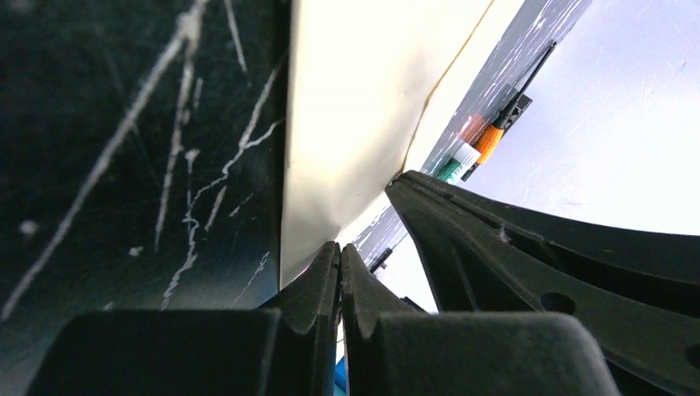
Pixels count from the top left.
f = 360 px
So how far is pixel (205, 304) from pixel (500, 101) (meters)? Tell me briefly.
They're about 0.376 meters apart.
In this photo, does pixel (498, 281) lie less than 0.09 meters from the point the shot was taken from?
No
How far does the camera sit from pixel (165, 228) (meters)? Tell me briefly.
About 0.050 meters.
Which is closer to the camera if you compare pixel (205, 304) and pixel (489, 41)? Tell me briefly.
It's pixel (205, 304).
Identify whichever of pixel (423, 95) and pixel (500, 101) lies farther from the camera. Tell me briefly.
The farther one is pixel (500, 101).
